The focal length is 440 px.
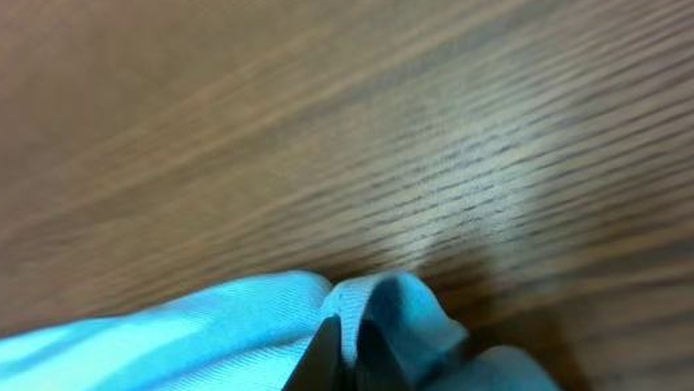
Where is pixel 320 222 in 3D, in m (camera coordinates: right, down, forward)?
(-0.010, 0.010, 0.170)

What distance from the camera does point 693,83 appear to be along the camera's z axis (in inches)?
4.85

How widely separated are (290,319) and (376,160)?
0.068 metres

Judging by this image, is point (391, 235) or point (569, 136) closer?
point (569, 136)

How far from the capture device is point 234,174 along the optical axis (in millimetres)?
186

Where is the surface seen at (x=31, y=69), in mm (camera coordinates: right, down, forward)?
(-180, -72, 244)

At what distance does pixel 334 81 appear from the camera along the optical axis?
16.8 cm

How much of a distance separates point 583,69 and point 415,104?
2.14 inches

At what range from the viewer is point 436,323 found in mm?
146

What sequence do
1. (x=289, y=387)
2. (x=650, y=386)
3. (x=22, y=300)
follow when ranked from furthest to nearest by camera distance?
(x=22, y=300), (x=650, y=386), (x=289, y=387)

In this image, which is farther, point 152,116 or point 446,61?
point 152,116

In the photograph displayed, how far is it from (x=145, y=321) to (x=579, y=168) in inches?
7.36

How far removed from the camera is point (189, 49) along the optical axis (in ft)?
0.649

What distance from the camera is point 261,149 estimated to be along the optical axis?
0.595ft

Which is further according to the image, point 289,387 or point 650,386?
point 650,386

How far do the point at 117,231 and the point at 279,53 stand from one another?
120 millimetres

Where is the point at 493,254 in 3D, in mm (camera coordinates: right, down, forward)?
(48, 19, 144)

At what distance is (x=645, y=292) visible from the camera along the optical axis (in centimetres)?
12.8

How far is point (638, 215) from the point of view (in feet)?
0.421

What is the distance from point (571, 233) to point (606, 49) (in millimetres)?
58

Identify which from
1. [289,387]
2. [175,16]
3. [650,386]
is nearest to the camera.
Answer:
[289,387]

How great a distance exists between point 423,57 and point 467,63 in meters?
0.016

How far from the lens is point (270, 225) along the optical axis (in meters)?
0.179
